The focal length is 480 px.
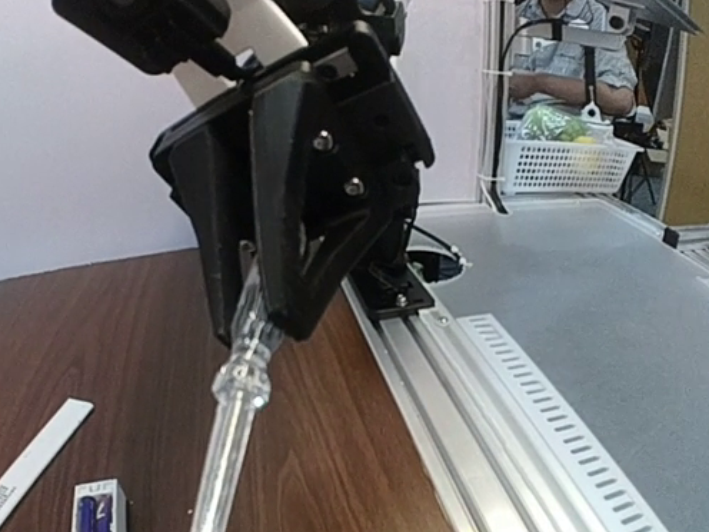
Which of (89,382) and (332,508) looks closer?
(332,508)

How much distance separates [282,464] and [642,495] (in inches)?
9.65

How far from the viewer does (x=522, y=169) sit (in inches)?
31.00

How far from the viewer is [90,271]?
0.59 m

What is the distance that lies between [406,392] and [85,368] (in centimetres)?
29.3

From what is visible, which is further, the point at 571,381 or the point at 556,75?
the point at 556,75

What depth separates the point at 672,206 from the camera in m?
2.54

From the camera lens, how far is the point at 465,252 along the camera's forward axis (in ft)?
1.95

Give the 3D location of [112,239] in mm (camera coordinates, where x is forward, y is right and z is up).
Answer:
(657, -360, 45)

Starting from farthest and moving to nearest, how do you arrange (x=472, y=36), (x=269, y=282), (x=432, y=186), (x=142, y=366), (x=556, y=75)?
(x=556, y=75) > (x=432, y=186) > (x=472, y=36) > (x=142, y=366) > (x=269, y=282)

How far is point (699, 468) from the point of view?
26.5 cm

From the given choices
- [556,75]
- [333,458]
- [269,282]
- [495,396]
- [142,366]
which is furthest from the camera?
[556,75]

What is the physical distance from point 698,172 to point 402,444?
2868mm

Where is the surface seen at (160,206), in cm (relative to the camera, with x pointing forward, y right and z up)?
(65.9, -28.0, 9.0)

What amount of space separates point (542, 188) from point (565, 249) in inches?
9.94

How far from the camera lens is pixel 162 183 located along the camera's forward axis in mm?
646

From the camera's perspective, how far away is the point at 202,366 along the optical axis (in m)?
0.40

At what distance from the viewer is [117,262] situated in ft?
1.99

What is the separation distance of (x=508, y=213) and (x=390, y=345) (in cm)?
39.9

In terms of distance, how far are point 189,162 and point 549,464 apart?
286mm

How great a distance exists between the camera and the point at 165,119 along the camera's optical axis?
61.0cm

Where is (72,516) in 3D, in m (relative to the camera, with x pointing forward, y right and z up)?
(0.244, -0.183, -0.159)

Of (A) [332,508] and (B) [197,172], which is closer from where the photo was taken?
(B) [197,172]
